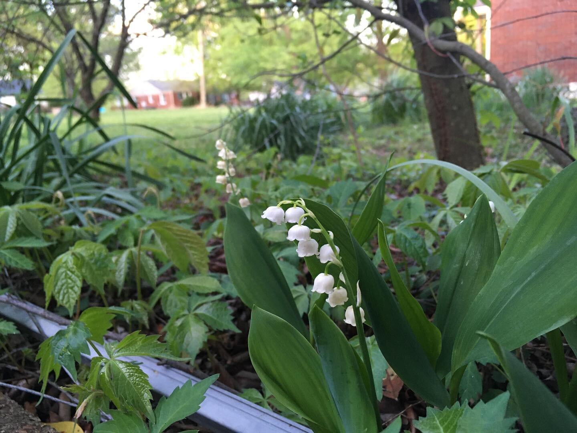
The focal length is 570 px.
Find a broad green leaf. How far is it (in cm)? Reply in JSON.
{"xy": [464, 274], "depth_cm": 44.6}
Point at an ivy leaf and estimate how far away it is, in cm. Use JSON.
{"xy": [141, 347], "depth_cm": 46.1}
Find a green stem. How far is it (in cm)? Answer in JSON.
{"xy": [558, 363], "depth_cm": 42.3}
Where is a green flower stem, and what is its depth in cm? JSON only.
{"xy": [356, 318], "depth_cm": 37.6}
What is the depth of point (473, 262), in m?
0.443
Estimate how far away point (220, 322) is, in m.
0.581
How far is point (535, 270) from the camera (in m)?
0.357
